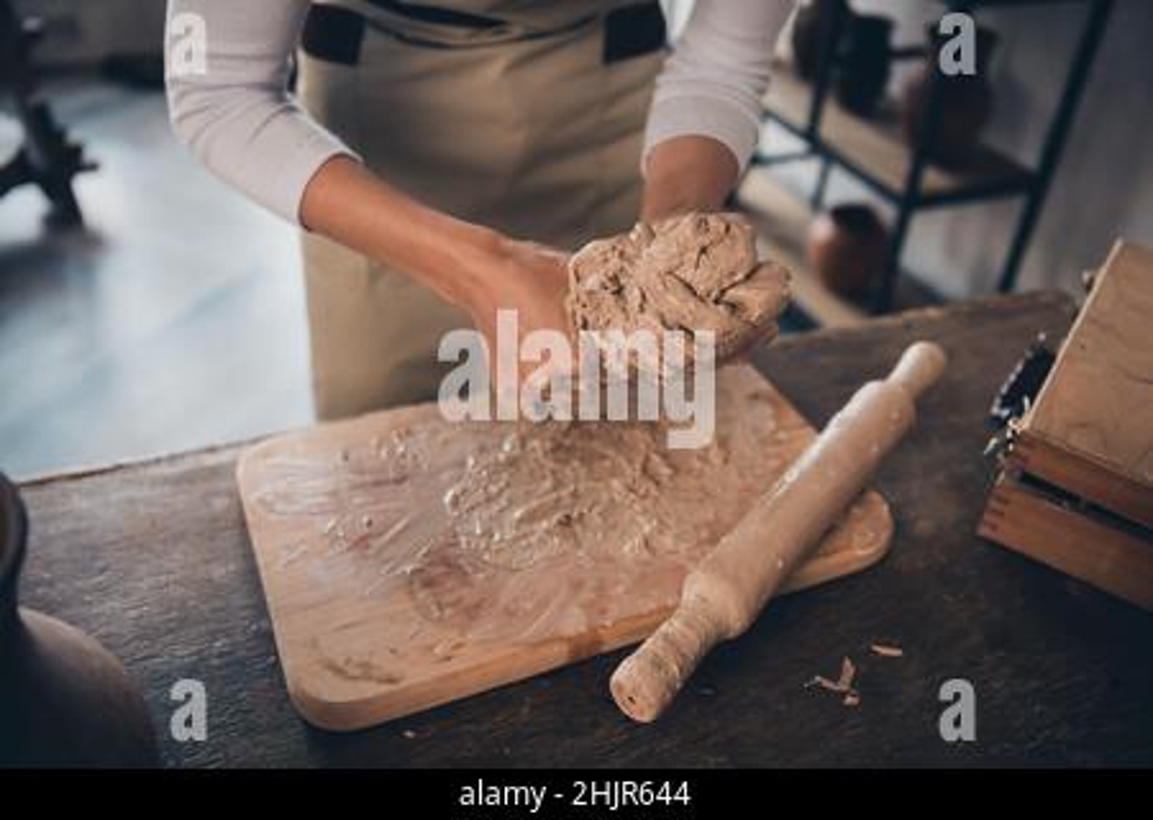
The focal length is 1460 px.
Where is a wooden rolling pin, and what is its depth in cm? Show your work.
Position in the image: (775, 534)
Edges: (623, 711), (936, 347)
Size in pixels = √((936 - 623)² + (711 - 347)²) = 480 px
Physical size ≈ 34.3 cm
Depth = focal length × physical size / size in pixels = 1460 × 34.3 / 480 = 104.3 cm
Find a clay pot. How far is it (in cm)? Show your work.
Position in the image: (954, 103)
Edges: (939, 162), (977, 29)
Size in pixels = √((977 - 939)² + (162 - 29)²) = 138 px
Physical size ≈ 19.4 cm
Depth = focal length × physical size / size in pixels = 1460 × 19.4 / 138 = 205.2 cm
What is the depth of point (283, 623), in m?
1.017
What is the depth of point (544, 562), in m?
1.072
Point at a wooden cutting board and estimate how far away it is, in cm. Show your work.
Position in the image: (500, 541)
Edges: (265, 588), (874, 495)
Size in pixels = √((874 - 265)² + (588 - 495)²) = 616 px
Physical size ≈ 46.1 cm
Depth = focal length × physical size / size in pixels = 1460 × 46.1 / 616 = 109.3 cm
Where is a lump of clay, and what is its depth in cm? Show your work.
Position in the image: (680, 283)
Edges: (570, 278), (787, 288)
Size in pixels = √((787 - 570)² + (288 - 278)²) = 217 px
Physical size ≈ 15.6 cm
Depth = focal length × physical size / size in pixels = 1460 × 15.6 / 217 = 105.0 cm
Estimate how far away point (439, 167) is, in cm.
136.3
